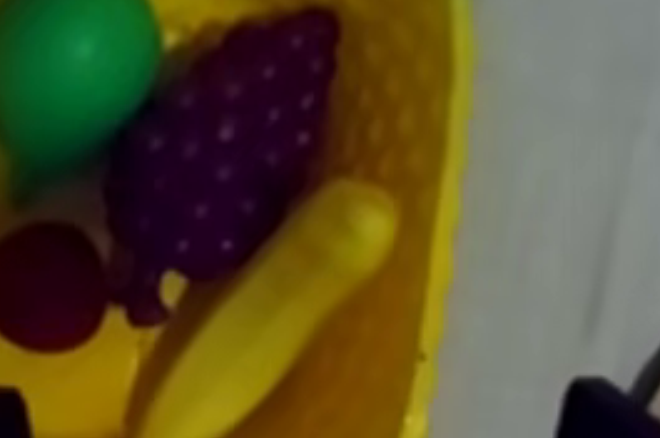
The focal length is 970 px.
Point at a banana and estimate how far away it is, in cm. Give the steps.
Location: (260, 324)
Endpoints: (222, 295), (295, 359)
Size in the image = sqrt((295 - 222)^2 + (359 - 295)^2) = 97 px
Actual size ≈ 3.4 cm
Distance from the camera = focal length * actual size / size in the image = 970 * 3.4 / 97 = 34.0 cm
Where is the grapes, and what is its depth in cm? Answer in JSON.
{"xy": [222, 140], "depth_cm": 33.9}
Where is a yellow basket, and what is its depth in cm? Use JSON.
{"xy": [432, 118], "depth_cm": 30.7}
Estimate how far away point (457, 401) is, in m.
0.40
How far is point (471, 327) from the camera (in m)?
0.40
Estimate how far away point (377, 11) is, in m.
0.33
